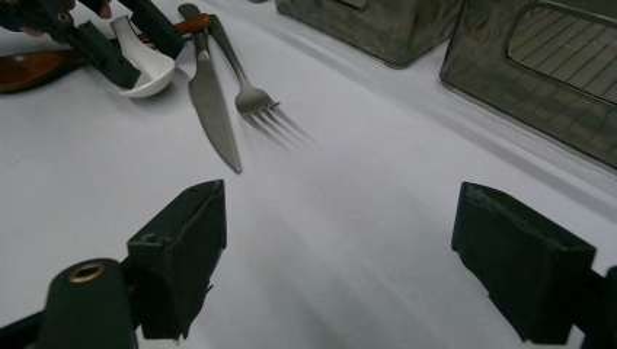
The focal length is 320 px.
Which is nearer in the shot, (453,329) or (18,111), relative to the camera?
(453,329)

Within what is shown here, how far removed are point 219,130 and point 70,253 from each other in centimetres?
9.9

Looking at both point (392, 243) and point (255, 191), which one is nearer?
point (392, 243)

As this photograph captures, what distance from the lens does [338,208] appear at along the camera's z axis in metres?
0.157

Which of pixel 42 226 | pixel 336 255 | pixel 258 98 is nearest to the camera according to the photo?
pixel 336 255

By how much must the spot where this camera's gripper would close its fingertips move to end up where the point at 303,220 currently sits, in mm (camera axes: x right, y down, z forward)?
(-11, 16, 41)

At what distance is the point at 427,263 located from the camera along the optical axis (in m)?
0.136

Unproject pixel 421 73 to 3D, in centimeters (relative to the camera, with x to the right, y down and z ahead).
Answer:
(7.9, -7.1, 22.1)

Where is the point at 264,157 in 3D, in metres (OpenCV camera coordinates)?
(-0.025, -0.010, 0.181)

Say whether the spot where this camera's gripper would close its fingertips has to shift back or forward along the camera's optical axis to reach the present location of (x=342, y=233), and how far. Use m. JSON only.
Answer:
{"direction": "forward", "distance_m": 0.035}

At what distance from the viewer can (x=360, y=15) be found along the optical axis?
222 millimetres

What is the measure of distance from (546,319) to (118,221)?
0.175 meters

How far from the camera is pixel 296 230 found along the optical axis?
15.0 cm

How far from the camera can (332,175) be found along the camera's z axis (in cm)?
17.0

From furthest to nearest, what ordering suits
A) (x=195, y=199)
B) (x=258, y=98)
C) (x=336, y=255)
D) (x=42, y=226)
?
(x=258, y=98) → (x=42, y=226) → (x=336, y=255) → (x=195, y=199)

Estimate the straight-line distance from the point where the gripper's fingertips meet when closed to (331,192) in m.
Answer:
0.051

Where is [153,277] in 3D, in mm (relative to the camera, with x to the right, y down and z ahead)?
(-30, 20, 60)

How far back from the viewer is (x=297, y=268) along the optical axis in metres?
0.139

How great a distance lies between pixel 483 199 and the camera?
8.6cm

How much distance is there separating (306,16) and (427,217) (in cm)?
20.2

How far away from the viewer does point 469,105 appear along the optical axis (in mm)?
197

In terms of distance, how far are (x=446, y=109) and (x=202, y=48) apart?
0.624ft

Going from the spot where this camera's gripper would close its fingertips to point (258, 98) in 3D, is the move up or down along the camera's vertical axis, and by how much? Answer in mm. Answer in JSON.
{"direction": "up", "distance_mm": 58}

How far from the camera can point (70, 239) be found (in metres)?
0.156

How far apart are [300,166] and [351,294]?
7.4 centimetres

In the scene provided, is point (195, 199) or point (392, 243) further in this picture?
point (392, 243)

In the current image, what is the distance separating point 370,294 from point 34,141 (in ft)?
0.750
